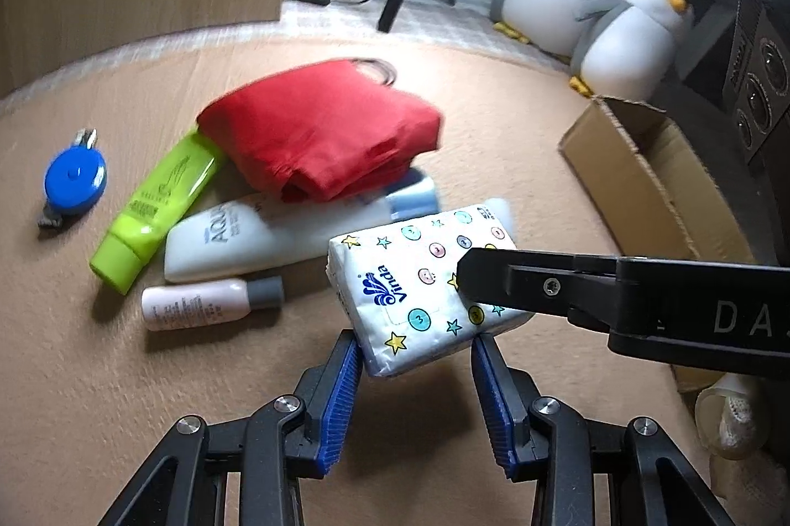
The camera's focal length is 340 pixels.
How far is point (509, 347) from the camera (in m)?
0.180
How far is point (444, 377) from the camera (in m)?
0.162
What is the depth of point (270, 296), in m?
0.143
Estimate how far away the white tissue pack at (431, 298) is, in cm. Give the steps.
Actual span ≈ 5.3 cm
Edges: (412, 218), (445, 356)
Apparent span = √((445 − 412)² + (356 − 218)²) = 142 px
Distance from the camera = focal length × actual span ÷ apparent span = 340 × 5.3 ÷ 142 = 12.7 cm
